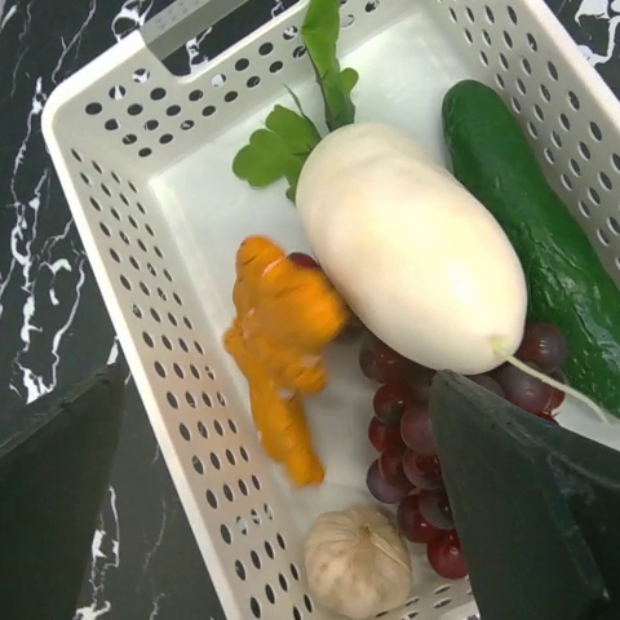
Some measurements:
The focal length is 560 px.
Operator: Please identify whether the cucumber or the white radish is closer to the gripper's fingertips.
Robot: the white radish
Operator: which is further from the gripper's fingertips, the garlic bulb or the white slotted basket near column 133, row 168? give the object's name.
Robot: the white slotted basket
